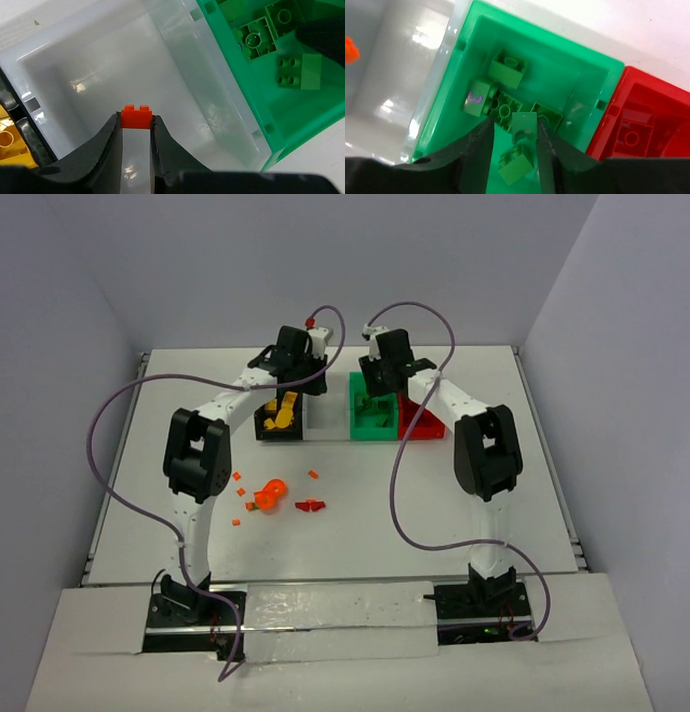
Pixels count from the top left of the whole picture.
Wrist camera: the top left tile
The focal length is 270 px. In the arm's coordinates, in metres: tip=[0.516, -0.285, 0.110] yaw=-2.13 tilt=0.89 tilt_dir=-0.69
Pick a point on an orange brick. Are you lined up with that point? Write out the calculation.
Orange brick: at (136, 118)
Spot straight below the gripper: (137, 119)
Error right in the picture ≈ -0.002 m
Error up in the picture ≈ 0.003 m
Picture right, in the arm's axes = (cos(yaw), sin(yaw)) = (cos(-2.13), sin(-2.13)) = (-0.531, -0.848)
Picture up, in the arm's axes = (-sin(yaw), cos(yaw)) = (0.848, -0.531)
Move = error right × picture right + error up × picture up = -0.002 × (-0.531, -0.848) + 0.003 × (0.848, -0.531) = (0.004, 0.000) m
Goal = tip + move = (0.516, -0.285) + (0.004, 0.000) = (0.520, -0.285) m
Distance to move = √(0.004² + 0.000²) = 0.004 m
Lined up (within 0.02 m)? 0.004 < 0.02, so yes
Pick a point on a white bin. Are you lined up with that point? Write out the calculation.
White bin: at (101, 52)
Spot straight below the gripper: (137, 119)
Error right in the picture ≈ -0.023 m
Error up in the picture ≈ 0.047 m
Picture right, in the arm's axes = (cos(yaw), sin(yaw)) = (cos(-2.13), sin(-2.13)) = (-0.531, -0.848)
Picture up, in the arm's axes = (-sin(yaw), cos(yaw)) = (0.848, -0.531)
Move = error right × picture right + error up × picture up = -0.023 × (-0.531, -0.848) + 0.047 × (0.848, -0.531) = (0.052, -0.005) m
Goal = tip + move = (0.516, -0.285) + (0.052, -0.005) = (0.568, -0.290) m
Distance to move = √(0.052² + (-0.005)²) = 0.052 m
Lined up (within 0.02 m)? 0.052 ≥ 0.02, so no
